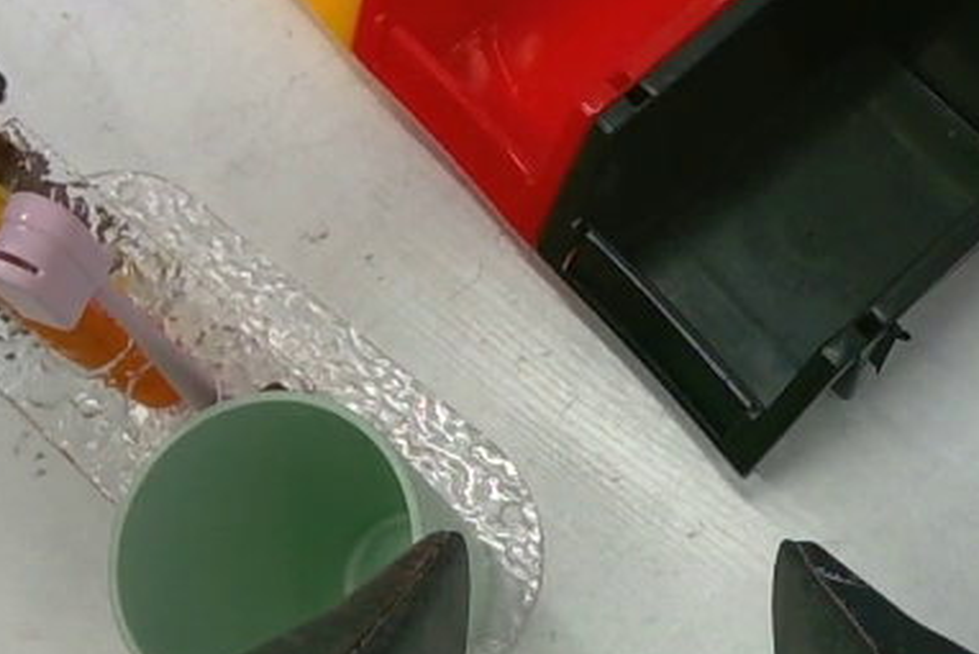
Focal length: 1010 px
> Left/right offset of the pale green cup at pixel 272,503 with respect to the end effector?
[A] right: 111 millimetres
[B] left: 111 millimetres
B
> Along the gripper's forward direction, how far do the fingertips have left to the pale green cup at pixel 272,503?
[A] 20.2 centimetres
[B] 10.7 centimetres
B
